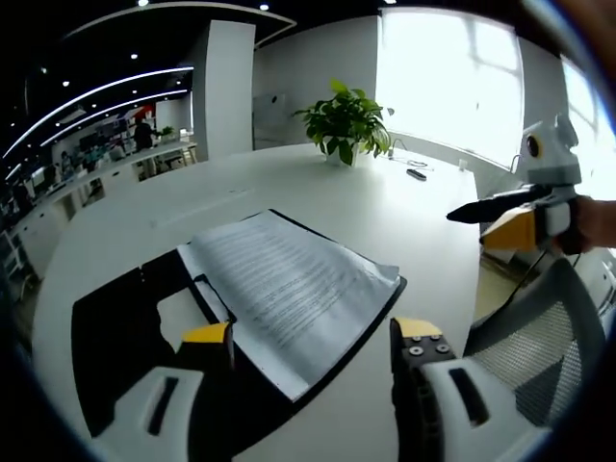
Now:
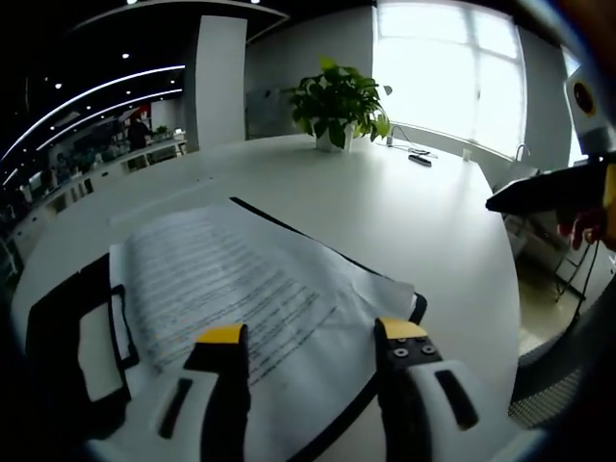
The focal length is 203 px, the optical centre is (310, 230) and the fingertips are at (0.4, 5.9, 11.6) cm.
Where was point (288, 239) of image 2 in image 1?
[322, 242]
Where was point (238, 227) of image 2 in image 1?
[284, 233]
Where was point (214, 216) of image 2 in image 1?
[263, 224]
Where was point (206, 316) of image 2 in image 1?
[281, 287]
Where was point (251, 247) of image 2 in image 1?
[298, 247]
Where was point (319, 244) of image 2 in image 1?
[341, 247]
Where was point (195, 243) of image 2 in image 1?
[257, 244]
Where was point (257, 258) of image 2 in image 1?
[304, 253]
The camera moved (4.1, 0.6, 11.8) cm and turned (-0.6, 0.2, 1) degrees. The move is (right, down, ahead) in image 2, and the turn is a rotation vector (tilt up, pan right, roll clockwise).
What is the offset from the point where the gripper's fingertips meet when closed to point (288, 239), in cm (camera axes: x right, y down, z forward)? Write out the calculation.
In image 1: (322, 242)
Lens distortion: small
With the camera's turn undone = (322, 242) rotated by (0.6, -0.2, -1) degrees = (321, 240)
Disparity in x = 321 - 288 = 33 px
Pixels from centre = 321 - 310 = 11 px
Depth = (focal length × move right - pixels from centre × move ahead) / disparity = (203 × 4.1 - 11 × 11.8) / 33 = (832.3 - 129.8) / 33 = 702.5 / 33 = 21.3 cm
Right of the camera = (x - centre x) × depth / focal length = (288 - 310) × 21.3 / 203 = -2.3 cm
Down from the camera = (y - centre y) × depth / focal length = (239 - 230) × 21.3 / 203 = 0.9 cm
Offset = (right, down, depth) - fingertips = (-2.3, 0.9, 21.3) - (0.4, 5.9, 11.6) = (-2.7, -5.0, 9.7) cm
Between the fingers? no
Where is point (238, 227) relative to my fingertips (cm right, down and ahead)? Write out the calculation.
In image 1: (284, 233)
Lens distortion: too large to triangulate
Depth by eye ≈ 23.2 cm
Right of the camera ≈ -8.7 cm
Down from the camera ≈ -0.4 cm
Offset = (right, down, depth) - fingertips = (-8.7, -0.4, 23.2) - (0.4, 5.9, 11.6) = (-9.1, -6.3, 11.6) cm
Between the fingers? no
